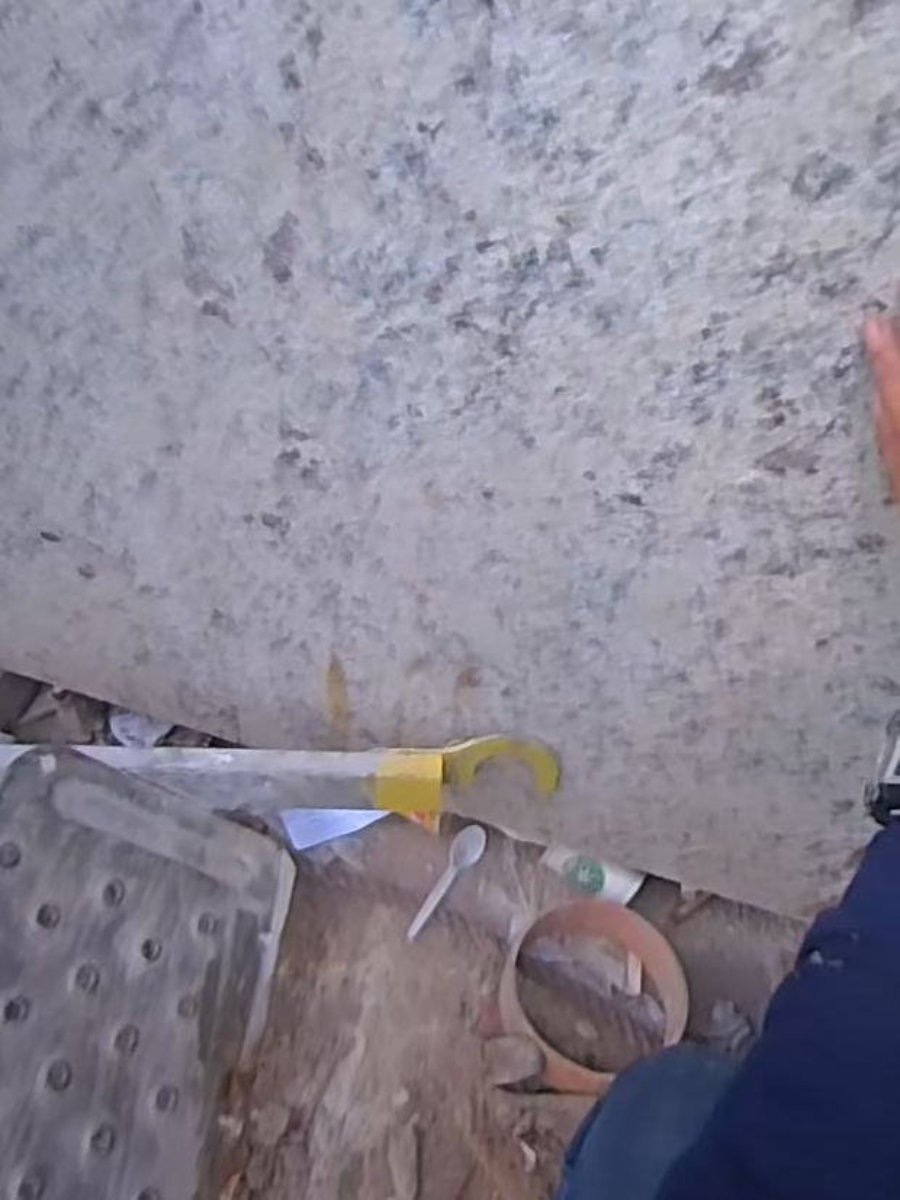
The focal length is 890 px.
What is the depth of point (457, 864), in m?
0.91
